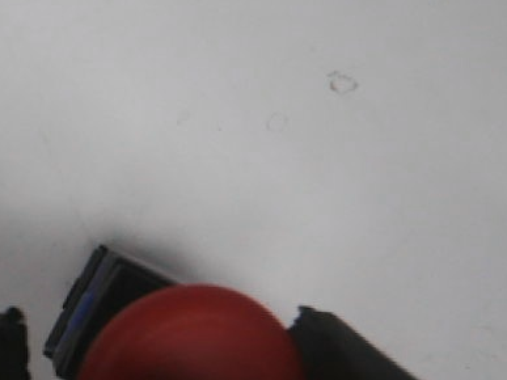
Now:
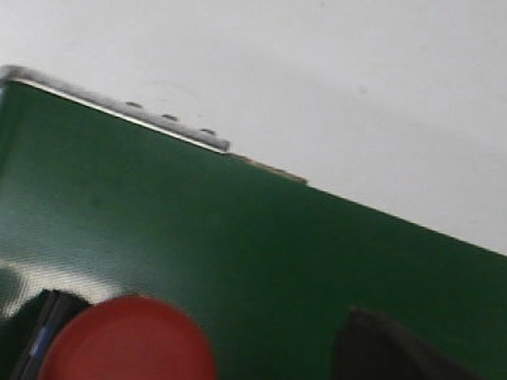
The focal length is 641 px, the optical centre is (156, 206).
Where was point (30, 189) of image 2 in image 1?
out of view
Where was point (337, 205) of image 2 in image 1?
out of view
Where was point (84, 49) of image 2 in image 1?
[405, 263]
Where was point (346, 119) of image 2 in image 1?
out of view
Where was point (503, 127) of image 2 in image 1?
out of view
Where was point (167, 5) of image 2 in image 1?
out of view
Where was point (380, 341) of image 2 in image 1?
on the gripper
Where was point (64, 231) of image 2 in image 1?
out of view
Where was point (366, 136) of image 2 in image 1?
out of view
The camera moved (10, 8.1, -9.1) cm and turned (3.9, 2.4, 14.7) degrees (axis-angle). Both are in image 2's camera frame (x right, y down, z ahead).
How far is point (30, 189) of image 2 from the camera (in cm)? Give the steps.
In image 1: out of view, so can't triangulate
Depth by eye ≈ 20.2 cm
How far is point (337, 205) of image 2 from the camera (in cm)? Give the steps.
In image 1: out of view, so can't triangulate
Depth by eye ≈ 22.9 cm
